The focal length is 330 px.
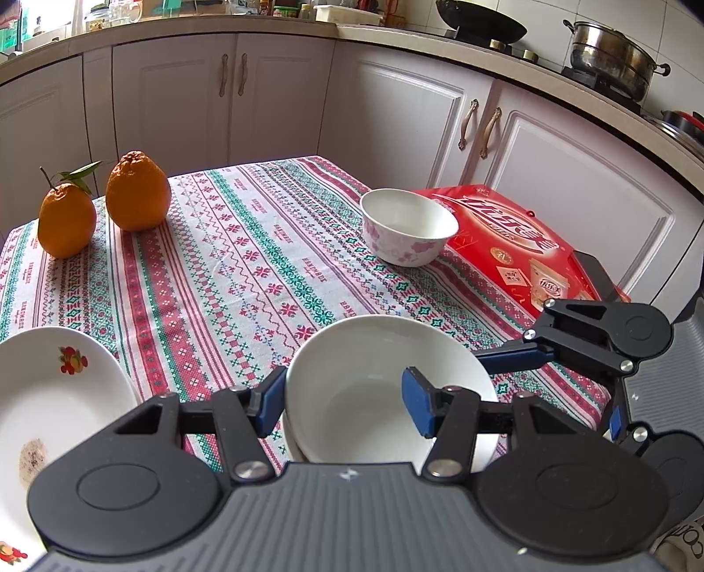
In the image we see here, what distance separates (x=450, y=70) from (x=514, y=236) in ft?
1.69

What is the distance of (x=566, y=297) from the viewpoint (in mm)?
419

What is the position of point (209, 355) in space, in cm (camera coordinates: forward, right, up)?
(23.5, -10.7, -4.6)

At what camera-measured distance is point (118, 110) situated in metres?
0.64

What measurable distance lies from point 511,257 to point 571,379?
9.10 inches

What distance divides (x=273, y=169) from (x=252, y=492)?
1.689 feet

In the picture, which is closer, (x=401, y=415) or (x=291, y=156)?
(x=401, y=415)

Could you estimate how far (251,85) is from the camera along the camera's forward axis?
87.1cm

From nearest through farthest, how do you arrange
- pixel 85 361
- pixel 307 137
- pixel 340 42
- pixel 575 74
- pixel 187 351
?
pixel 85 361, pixel 187 351, pixel 575 74, pixel 340 42, pixel 307 137

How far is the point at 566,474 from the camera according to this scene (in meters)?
0.05

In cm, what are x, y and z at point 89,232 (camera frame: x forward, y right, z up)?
(28.1, -29.3, 7.2)

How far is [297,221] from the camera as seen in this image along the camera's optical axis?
1.296 feet

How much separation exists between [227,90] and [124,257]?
32.39 inches

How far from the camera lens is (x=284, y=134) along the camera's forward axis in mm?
1086

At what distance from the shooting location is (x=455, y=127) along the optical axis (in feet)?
2.46

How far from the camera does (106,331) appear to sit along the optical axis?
0.22m

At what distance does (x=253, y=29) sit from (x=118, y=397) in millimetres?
1028

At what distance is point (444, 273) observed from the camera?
36.3 cm

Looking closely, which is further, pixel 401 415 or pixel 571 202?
pixel 571 202

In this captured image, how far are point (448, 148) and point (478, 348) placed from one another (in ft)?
2.26

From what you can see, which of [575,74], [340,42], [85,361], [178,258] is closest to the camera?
[85,361]

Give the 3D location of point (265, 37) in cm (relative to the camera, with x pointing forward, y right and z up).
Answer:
(76.9, -26.0, 81.3)

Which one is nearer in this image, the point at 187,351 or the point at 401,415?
the point at 401,415
